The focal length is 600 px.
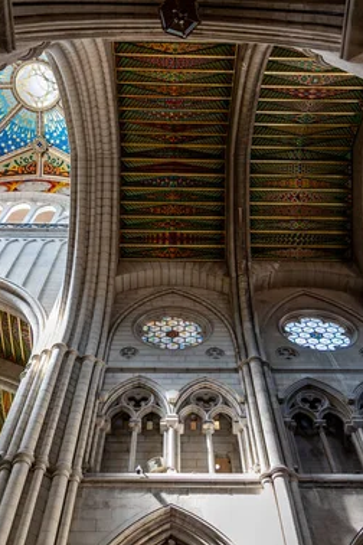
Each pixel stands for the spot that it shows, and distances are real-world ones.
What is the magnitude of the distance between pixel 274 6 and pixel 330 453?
6.24m

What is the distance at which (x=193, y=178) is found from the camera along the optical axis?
1287 cm

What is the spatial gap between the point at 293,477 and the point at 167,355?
3.53 metres

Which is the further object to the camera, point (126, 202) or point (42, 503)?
point (126, 202)

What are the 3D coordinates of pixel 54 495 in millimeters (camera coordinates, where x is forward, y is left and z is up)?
(7351, 1540, -2686)

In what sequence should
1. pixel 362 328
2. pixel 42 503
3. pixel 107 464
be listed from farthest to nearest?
1. pixel 362 328
2. pixel 107 464
3. pixel 42 503

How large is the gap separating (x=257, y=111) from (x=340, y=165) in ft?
7.33

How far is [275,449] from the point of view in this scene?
8.21m

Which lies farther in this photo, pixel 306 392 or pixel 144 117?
pixel 144 117

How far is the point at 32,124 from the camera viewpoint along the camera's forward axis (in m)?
18.9

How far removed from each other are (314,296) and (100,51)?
6.58 m

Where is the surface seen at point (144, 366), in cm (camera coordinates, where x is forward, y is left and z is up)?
(1030, 63, -160)

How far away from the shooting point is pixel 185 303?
41.2ft

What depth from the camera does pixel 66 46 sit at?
34.9 ft

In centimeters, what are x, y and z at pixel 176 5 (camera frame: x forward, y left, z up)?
(709, 6, 319)

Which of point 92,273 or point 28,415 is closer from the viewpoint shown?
point 28,415

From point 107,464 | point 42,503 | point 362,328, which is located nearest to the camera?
point 42,503

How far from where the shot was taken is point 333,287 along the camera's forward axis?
13.0 meters

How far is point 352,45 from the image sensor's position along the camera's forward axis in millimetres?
6150

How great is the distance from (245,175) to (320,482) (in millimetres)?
6558

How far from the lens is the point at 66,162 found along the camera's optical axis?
61.4ft

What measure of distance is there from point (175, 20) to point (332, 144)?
642 centimetres

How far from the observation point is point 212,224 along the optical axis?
13.2 meters
